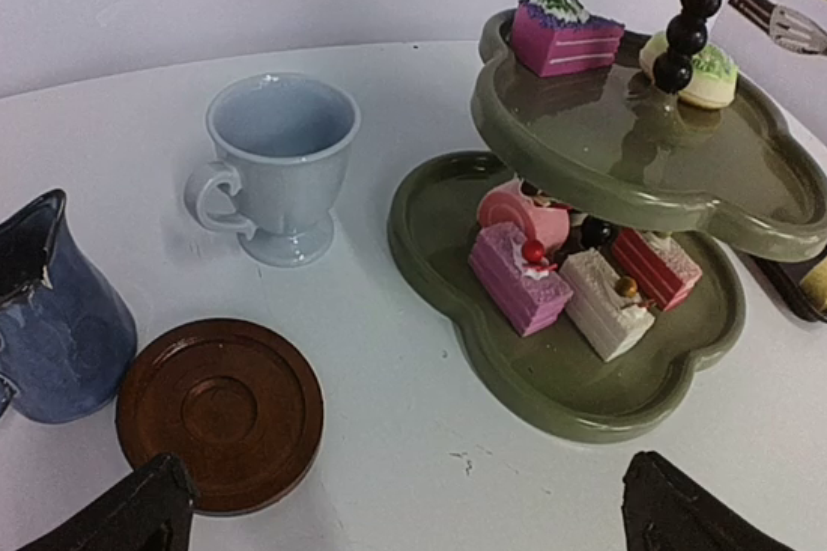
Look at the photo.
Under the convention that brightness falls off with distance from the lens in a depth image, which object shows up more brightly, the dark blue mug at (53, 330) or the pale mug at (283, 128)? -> The dark blue mug.
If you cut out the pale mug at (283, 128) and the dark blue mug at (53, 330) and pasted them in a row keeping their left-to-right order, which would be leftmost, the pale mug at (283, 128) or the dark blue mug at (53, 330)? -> The dark blue mug.
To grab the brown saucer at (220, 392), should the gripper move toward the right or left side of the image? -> Left.
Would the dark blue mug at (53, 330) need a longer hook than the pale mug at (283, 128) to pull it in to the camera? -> No.
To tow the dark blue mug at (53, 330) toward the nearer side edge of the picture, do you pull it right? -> No.
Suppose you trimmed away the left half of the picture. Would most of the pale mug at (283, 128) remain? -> No.
